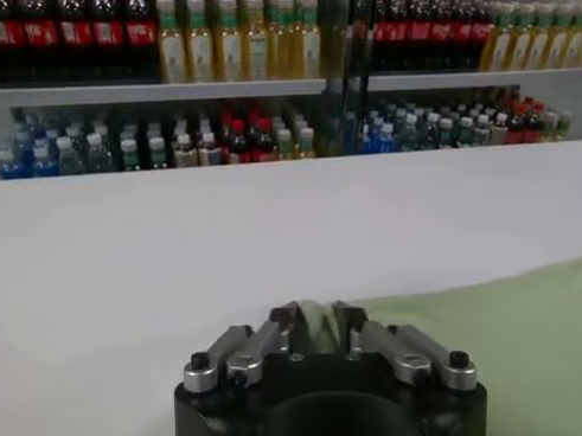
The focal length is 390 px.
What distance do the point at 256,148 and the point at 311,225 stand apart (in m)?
0.850

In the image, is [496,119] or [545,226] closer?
[545,226]

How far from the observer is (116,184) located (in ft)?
1.233

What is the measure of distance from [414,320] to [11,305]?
10.16 inches

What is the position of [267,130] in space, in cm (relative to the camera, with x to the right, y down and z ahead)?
(-6.9, -25.3, 113.4)

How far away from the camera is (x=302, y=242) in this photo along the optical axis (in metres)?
0.313

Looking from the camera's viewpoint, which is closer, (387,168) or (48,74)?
(387,168)

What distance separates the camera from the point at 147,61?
0.978 meters

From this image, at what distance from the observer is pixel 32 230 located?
12.24 inches

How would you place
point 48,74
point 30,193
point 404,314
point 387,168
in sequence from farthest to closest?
point 48,74 → point 387,168 → point 30,193 → point 404,314

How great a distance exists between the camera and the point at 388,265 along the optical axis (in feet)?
0.964

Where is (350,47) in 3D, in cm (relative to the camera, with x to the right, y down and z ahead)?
(15.0, -42.9, 98.0)

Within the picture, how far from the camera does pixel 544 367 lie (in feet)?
0.730

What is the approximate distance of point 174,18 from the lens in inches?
37.15

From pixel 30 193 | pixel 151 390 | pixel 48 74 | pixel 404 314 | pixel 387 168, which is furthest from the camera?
pixel 48 74

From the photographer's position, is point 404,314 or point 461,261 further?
point 461,261

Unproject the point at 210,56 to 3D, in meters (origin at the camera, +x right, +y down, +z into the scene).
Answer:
(-0.207, -0.415, 0.999)

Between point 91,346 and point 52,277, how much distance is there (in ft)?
0.243

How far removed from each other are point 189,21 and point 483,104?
1.084 metres

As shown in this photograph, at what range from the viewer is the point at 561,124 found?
1.409 m

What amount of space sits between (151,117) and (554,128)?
1406 mm

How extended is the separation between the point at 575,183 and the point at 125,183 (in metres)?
0.473

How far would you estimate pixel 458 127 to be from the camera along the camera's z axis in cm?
131.4
